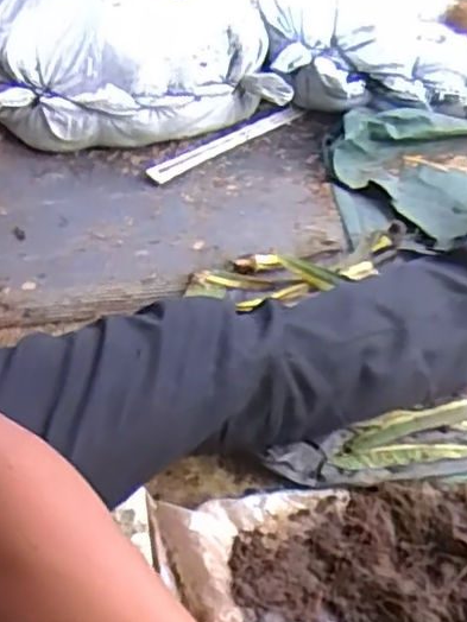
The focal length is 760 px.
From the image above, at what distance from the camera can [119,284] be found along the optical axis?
0.88 m

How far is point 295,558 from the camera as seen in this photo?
67.0cm

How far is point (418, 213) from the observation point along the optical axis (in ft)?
3.20

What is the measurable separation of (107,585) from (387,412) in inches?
19.91

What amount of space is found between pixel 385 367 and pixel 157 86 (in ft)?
1.68

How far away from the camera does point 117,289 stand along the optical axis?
0.87 meters

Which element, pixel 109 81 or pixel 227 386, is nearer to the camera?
pixel 227 386

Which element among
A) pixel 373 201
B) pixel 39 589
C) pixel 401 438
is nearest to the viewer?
pixel 39 589

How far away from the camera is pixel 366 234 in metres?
0.93

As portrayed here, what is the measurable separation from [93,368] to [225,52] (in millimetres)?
609

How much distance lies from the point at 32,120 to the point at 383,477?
0.66 m

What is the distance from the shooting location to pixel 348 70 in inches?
42.15

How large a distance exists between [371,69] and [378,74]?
0.039 feet

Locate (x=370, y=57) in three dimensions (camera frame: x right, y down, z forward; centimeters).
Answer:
(19.2, -35.7, 106.9)

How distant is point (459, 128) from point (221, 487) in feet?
2.06

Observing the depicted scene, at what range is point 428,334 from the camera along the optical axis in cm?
76.3

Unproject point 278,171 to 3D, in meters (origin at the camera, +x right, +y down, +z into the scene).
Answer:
(0.062, -0.191, 1.040)

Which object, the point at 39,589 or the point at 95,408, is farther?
the point at 95,408

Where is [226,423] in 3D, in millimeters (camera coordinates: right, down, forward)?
(-6, 90, 626)

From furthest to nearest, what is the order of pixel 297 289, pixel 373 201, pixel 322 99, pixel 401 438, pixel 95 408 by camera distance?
pixel 322 99
pixel 373 201
pixel 297 289
pixel 401 438
pixel 95 408

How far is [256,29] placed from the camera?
1.05 m

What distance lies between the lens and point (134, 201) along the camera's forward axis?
984mm

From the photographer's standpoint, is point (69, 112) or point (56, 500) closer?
point (56, 500)
